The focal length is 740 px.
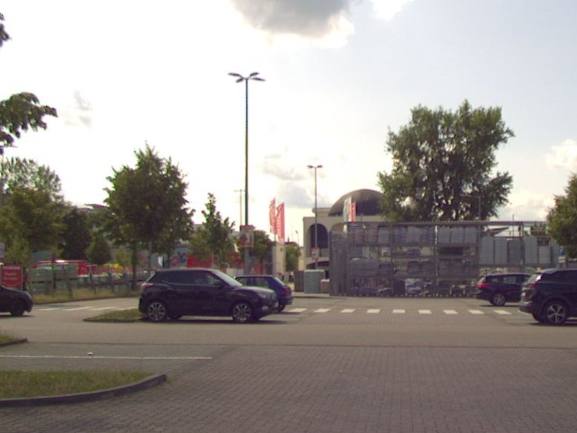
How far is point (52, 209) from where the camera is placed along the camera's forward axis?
35639 mm

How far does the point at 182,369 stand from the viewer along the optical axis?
11.6m

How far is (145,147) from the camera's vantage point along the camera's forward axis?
85.1ft

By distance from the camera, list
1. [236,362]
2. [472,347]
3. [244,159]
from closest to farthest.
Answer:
1. [236,362]
2. [472,347]
3. [244,159]

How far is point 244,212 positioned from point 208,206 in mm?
7669

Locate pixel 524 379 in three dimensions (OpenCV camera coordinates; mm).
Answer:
(3355, 2248, 10150)

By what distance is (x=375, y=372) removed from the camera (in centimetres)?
1116

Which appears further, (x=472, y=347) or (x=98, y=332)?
(x=98, y=332)

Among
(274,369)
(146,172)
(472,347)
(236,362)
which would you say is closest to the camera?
(274,369)

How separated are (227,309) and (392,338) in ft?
21.8

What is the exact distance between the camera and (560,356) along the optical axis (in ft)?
42.8

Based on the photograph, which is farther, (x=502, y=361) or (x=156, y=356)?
(x=156, y=356)

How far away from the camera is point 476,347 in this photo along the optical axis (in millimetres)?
14521

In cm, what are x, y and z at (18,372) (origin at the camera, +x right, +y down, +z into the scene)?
(-407, 231, 1146)

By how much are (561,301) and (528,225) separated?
26718 millimetres

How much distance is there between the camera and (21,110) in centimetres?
1049

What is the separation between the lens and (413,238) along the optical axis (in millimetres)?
46985

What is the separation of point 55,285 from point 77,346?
27889 mm

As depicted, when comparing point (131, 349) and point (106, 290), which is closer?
point (131, 349)

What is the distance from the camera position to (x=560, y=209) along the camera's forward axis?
1325 inches

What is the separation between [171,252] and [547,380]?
1873 inches

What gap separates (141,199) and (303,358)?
1336 centimetres

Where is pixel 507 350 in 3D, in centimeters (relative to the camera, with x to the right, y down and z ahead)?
(435, 258, 1419)
